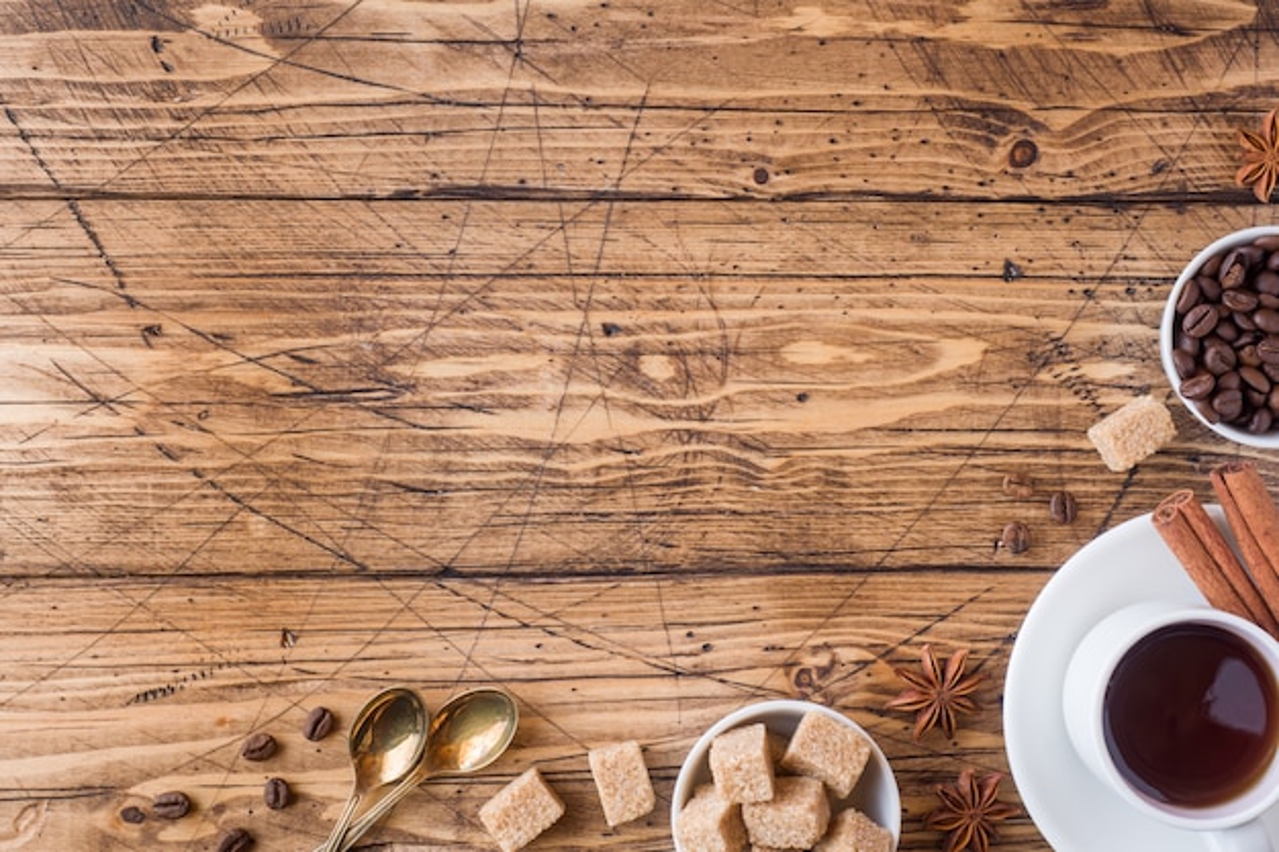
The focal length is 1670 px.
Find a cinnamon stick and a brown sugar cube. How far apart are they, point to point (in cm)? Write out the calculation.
Cinnamon stick: pixel (1210, 558), depth ≈ 55.1 cm
Brown sugar cube: pixel (622, 781), depth ≈ 57.4 cm
Offset in the image plane ≈ 21.0 cm
Depth offset = 57.4 − 55.1 = 2.3 cm
Distance = √(offset in the image plane² + depth offset²) = √(21.0² + 2.3²) = 21.1 cm
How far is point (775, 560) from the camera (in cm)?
59.2
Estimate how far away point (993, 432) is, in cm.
59.6
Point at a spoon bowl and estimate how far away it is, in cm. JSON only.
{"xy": [470, 732], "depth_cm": 58.3}
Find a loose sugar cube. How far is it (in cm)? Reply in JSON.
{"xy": [828, 752], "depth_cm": 55.1}
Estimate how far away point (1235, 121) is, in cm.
60.1
